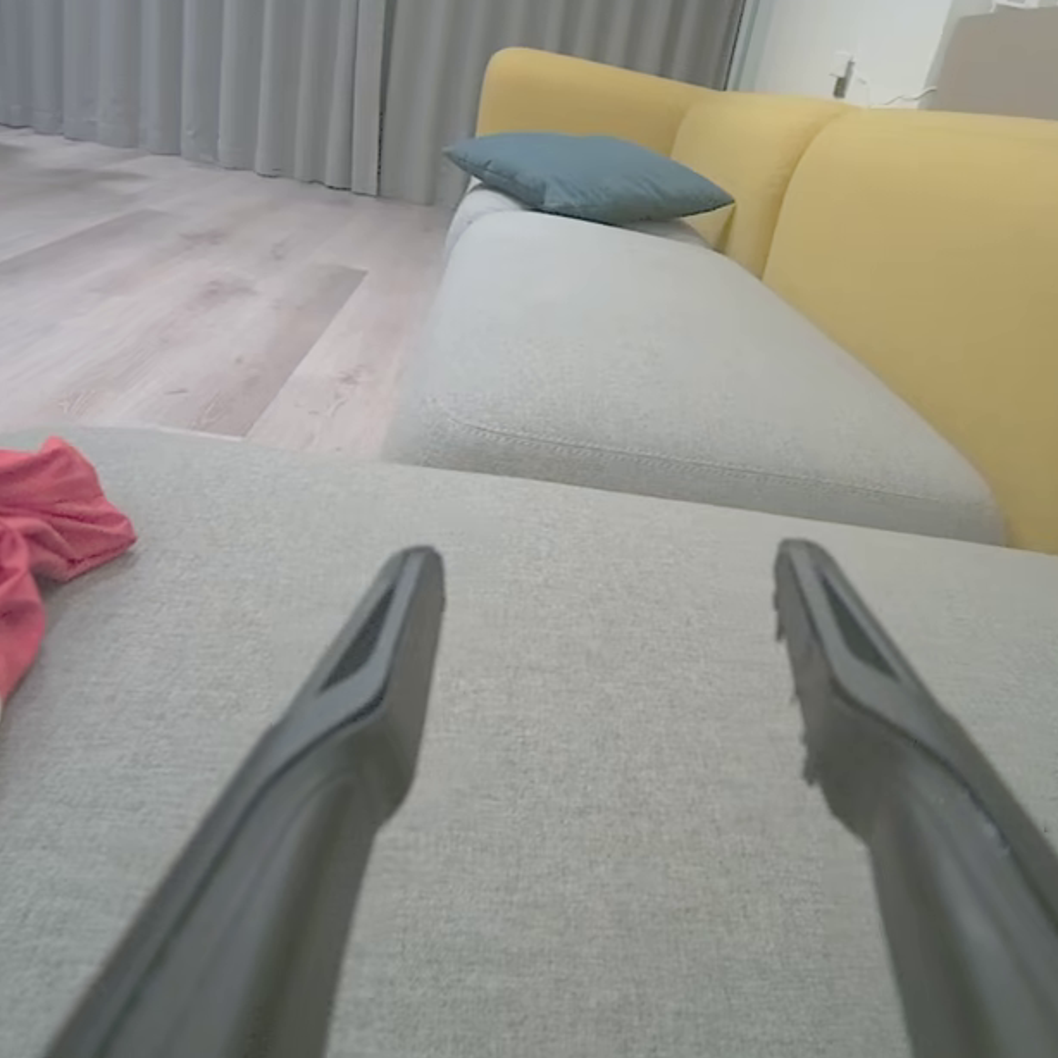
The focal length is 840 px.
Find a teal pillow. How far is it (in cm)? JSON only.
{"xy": [591, 178], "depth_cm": 170.9}
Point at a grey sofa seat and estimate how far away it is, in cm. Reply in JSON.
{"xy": [614, 910], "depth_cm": 24.7}
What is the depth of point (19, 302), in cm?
163.7
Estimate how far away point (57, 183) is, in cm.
263.6
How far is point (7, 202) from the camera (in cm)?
231.5
